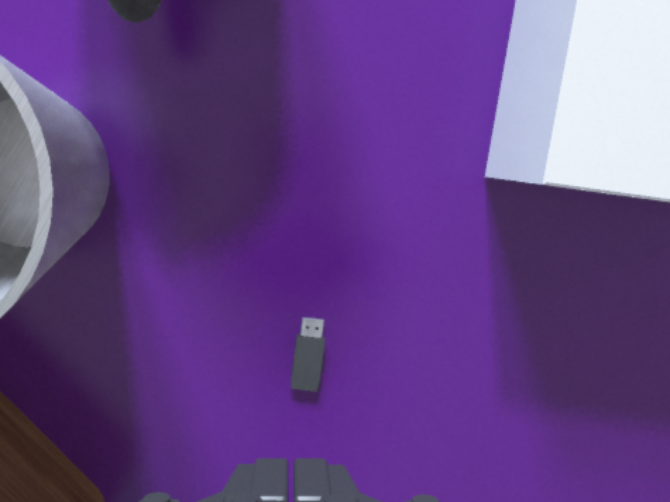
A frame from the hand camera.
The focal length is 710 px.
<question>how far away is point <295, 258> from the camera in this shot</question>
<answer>I'd say 0.267 m.</answer>
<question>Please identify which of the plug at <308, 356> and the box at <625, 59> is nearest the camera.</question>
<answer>The box is nearer.</answer>
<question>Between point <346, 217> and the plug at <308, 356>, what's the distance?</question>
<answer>Just about 0.054 m.</answer>
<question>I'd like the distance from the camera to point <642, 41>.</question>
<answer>Close to 0.197 m.</answer>
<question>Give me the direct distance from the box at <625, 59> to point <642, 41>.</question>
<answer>Approximately 0.006 m.</answer>
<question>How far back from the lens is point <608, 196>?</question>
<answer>Maybe 0.269 m.</answer>
